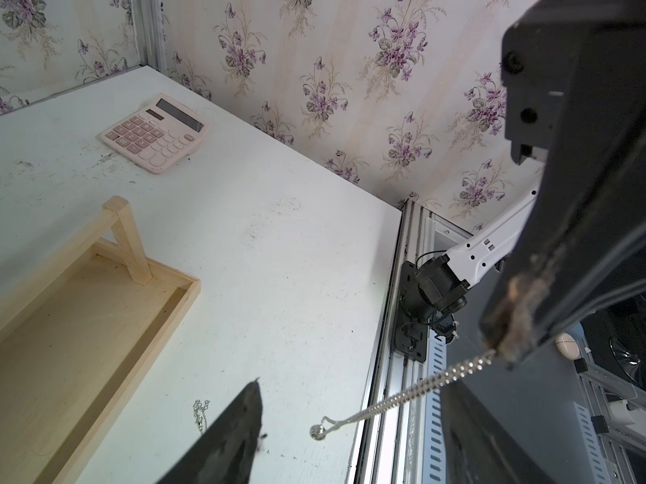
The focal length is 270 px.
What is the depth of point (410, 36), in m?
0.538
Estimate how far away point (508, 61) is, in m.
0.098
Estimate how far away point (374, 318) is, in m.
0.507
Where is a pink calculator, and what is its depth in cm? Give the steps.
Pixel: (163, 133)
Edges: (126, 156), (193, 111)
Span in the image = √((193 − 126)² + (156 − 111)²) = 81 px
Actual span ≈ 14.9 cm
Depth = focal length × actual span ÷ span in the image = 270 × 14.9 ÷ 81 = 49.7 cm
